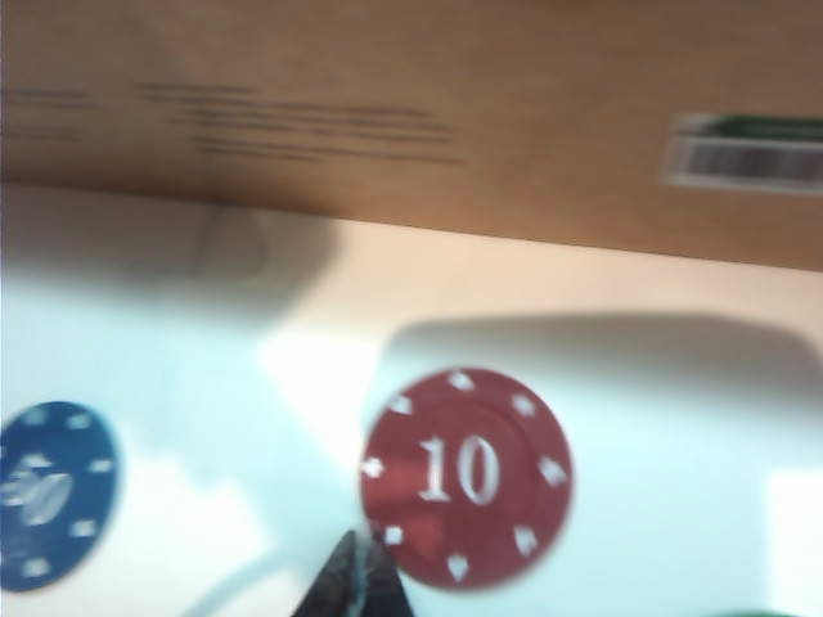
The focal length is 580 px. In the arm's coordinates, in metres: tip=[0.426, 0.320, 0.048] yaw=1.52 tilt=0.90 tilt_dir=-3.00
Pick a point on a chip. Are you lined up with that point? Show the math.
Chip: at (467, 462)
Going straight down, the gripper lands at: (384, 531)
Gap right in the picture ≈ 0.015 m
Gap up in the picture ≈ 0.013 m
Picture right, in the arm's axes = (cos(yaw), sin(yaw)) = (cos(1.52), sin(1.52)) = (0.051, 0.999)
Picture up, in the arm's axes = (-sin(yaw), cos(yaw)) = (-0.999, 0.051)
Move = gap right · picture right + gap up · picture up = 0.015 · (0.051, 0.999) + 0.013 · (-0.999, 0.051) = (-0.012, 0.016) m
Target = tip + move = (0.426, 0.320) + (-0.012, 0.016) = (0.414, 0.336) m
Distance to move = √((-0.012)² + 0.016²) = 0.02000 m
Lined up (within 0.02 m)? 0.02000 ≥ 0.02, so no
